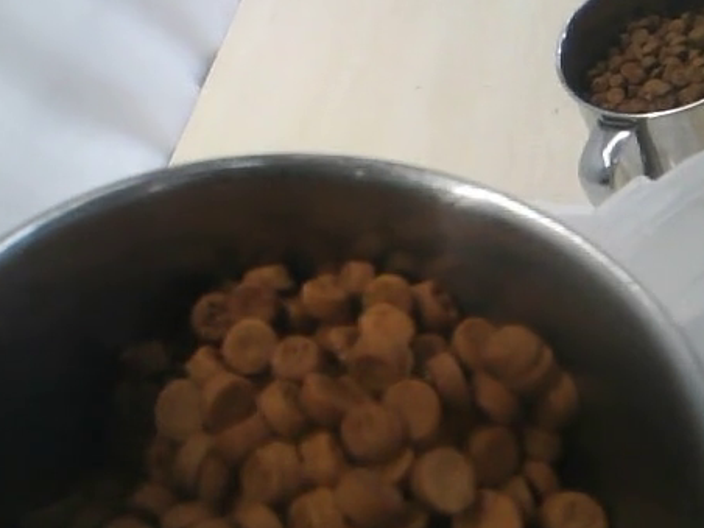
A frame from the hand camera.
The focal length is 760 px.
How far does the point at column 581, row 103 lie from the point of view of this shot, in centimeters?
about 31.7 cm

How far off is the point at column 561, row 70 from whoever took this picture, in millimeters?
about 328 mm

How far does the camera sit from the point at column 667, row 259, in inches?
about 7.5 in

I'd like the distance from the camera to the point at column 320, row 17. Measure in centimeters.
about 59.4 cm

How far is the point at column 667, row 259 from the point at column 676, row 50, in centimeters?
about 17.1 cm

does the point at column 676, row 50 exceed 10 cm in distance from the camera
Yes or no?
yes

